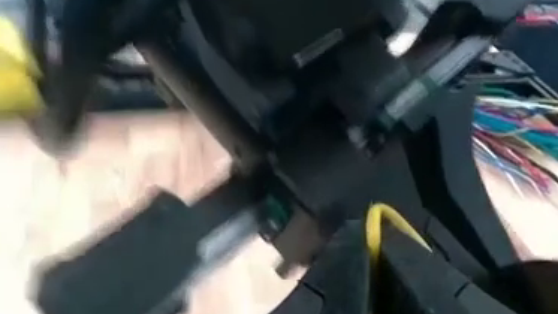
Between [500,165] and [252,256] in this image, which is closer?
[252,256]

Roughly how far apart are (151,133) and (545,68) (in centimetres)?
202.0

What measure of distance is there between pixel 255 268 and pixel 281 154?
23.2 cm

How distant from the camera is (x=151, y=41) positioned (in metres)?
0.141

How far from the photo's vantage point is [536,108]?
1.625ft

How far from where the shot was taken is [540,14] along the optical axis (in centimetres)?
200.1

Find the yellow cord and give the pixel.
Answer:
(371, 223)

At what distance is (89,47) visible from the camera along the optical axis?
4.44 inches

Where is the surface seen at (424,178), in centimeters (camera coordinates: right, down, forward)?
(4.4, 0.7, 14.3)

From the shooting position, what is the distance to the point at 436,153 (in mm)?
137

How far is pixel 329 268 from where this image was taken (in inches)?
3.07

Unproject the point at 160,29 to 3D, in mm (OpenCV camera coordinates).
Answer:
(-32, -35, 138)

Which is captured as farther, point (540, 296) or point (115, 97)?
point (115, 97)

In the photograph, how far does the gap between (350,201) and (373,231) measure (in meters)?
0.028

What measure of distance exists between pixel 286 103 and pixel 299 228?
3.3 cm

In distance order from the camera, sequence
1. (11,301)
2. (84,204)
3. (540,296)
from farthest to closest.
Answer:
(84,204) > (11,301) > (540,296)

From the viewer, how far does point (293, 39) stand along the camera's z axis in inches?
4.64

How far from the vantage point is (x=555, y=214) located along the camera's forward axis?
39.3 cm
